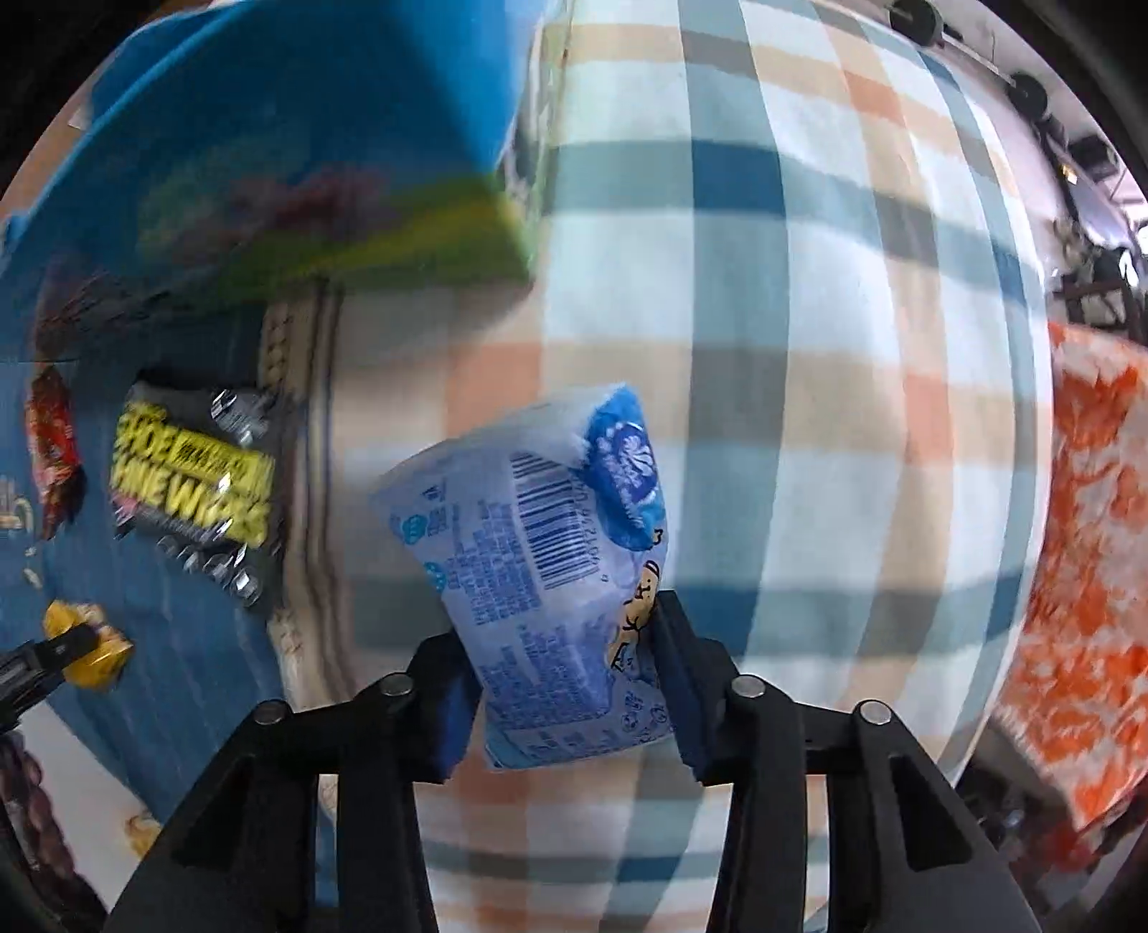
From the camera's spot, on which side of the black-yellow wrapper near (194, 488) should I tell someone to look for the blue pack near (553, 574), right or left? right
Moving a pointer leftward across the image, is the blue pack near (553, 574) reached after the black-yellow wrapper near (194, 488)? no
